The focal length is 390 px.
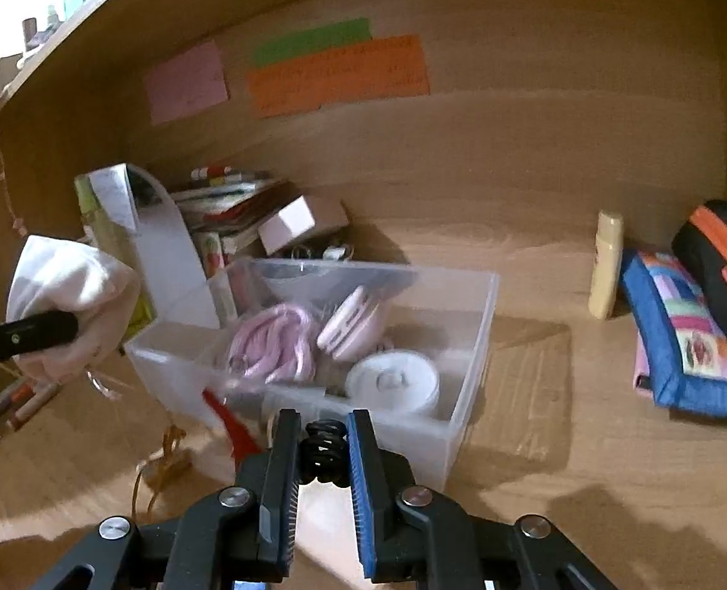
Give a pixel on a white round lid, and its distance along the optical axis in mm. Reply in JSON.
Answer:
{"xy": [391, 381], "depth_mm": 259}

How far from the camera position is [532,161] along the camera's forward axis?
0.338 metres

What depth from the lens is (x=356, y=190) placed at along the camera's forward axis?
42.3cm

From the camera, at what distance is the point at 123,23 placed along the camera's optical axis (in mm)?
241

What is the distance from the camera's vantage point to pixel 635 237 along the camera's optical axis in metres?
0.322

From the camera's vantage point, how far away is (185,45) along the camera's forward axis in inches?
15.11

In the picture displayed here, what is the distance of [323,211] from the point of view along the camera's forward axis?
1.305ft

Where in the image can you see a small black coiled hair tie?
(323,456)

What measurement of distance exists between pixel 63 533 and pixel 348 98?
47.6cm

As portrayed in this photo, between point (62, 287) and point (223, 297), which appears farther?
point (223, 297)

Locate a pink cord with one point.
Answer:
(269, 343)

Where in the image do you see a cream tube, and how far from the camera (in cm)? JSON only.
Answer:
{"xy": [607, 262], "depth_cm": 30.2}

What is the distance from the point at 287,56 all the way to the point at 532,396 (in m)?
0.408

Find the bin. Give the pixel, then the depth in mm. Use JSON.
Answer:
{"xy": [463, 412], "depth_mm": 174}

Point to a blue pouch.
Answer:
(695,349)

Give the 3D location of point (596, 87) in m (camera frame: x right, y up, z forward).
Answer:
(0.219, 0.195, 0.274)

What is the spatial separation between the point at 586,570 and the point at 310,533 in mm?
134

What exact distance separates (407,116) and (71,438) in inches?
18.21

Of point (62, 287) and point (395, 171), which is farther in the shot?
point (395, 171)

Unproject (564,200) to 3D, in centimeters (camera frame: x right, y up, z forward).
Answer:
(20.1, 9.6, 34.1)

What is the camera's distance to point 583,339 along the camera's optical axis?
311 mm

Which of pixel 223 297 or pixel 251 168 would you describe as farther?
pixel 251 168

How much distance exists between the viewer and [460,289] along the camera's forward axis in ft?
0.993
